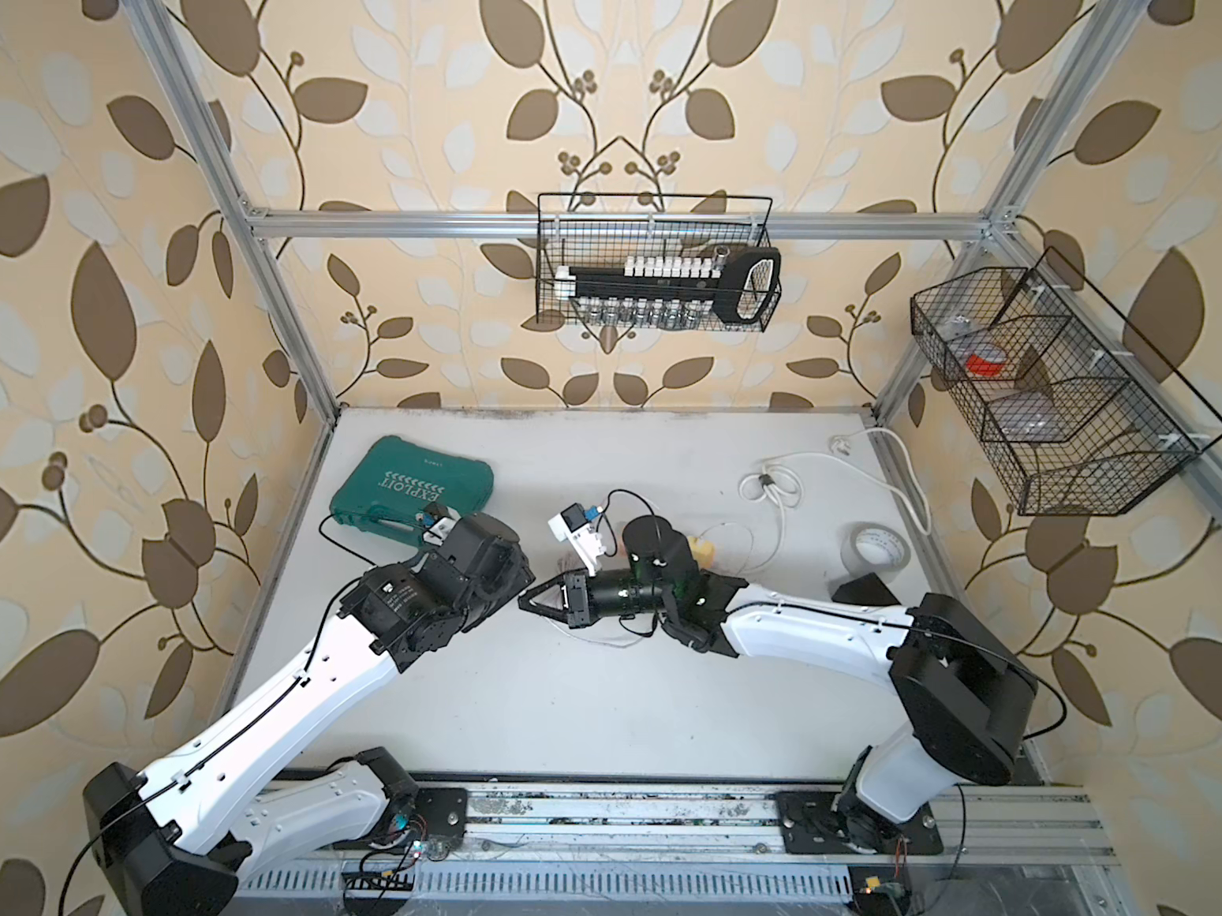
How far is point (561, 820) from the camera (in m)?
0.764
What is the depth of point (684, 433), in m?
1.212
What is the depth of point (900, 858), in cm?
72.2
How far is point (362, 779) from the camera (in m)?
0.635
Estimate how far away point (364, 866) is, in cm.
73.2
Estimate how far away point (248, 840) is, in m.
0.478
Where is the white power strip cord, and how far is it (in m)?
(880, 451), 1.181 m
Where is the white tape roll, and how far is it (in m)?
(866, 547), 1.008 m
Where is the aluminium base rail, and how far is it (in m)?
(517, 843), 0.739 m
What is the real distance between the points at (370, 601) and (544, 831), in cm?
45.1
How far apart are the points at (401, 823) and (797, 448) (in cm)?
93.6
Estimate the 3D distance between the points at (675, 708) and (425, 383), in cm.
78.5
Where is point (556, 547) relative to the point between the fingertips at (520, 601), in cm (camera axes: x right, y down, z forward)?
4.7, -7.3, -2.1
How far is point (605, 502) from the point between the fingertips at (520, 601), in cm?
17.1
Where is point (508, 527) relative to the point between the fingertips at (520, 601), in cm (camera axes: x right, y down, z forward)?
0.1, -11.0, -15.1
